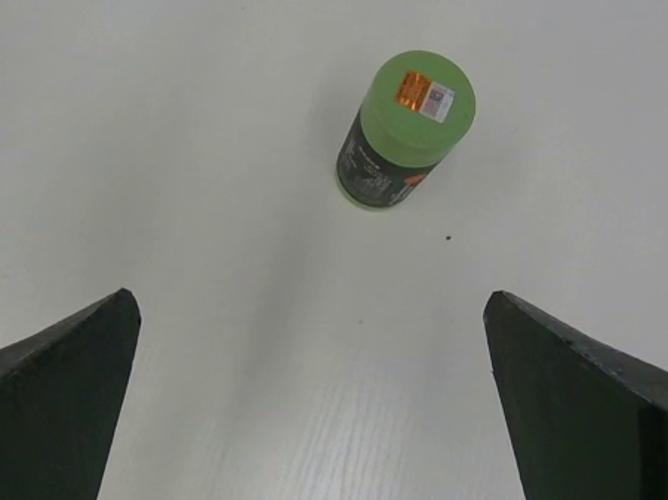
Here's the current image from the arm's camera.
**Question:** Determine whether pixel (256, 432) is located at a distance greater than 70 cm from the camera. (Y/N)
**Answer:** N

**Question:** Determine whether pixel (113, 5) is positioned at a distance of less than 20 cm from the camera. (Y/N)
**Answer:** N

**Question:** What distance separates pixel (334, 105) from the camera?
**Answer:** 37.0 cm from the camera.

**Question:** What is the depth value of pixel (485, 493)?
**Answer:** It's roughly 33.5 cm from the lens.

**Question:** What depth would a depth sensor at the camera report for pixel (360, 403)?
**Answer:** 33.4 cm, roughly.

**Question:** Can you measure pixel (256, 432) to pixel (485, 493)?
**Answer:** Estimated: 13.4 cm.

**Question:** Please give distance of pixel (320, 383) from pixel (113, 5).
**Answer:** 26.9 cm

